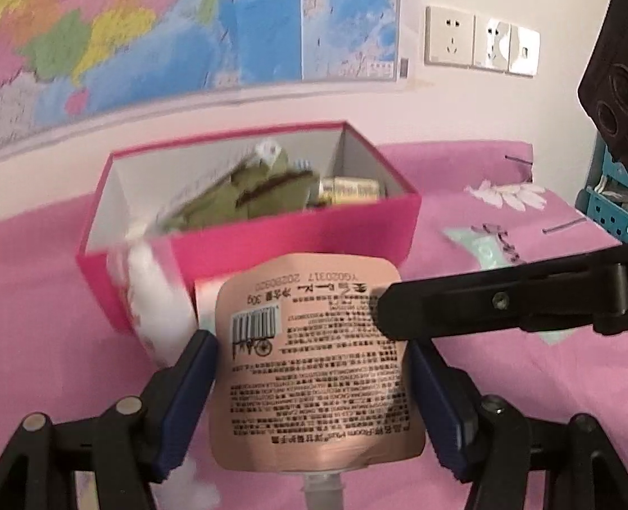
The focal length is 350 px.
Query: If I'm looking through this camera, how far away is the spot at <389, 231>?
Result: around 29 centimeters
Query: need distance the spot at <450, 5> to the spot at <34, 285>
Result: around 65 centimeters
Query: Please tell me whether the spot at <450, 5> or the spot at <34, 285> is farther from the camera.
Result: the spot at <450, 5>
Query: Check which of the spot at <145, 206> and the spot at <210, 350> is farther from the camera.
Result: the spot at <145, 206>
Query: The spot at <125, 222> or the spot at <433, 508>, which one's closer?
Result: the spot at <433, 508>
